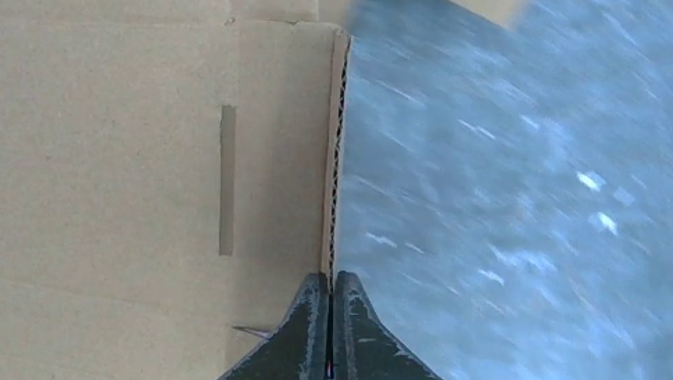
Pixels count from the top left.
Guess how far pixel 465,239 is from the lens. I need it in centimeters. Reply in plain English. It's 30.5 centimeters away.
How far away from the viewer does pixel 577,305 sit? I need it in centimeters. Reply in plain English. Approximately 31.5 centimeters.
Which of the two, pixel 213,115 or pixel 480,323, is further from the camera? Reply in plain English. Pixel 480,323 is further.
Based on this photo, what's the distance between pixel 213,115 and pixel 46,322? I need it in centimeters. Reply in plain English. It comes to 8.5 centimeters.
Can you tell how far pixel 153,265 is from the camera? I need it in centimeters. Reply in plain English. 17.7 centimeters from the camera.
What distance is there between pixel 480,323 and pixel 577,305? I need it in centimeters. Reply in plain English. Around 5.7 centimeters.
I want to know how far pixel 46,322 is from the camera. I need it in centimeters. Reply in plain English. That's 18.5 centimeters.
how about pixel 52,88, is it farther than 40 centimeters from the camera no
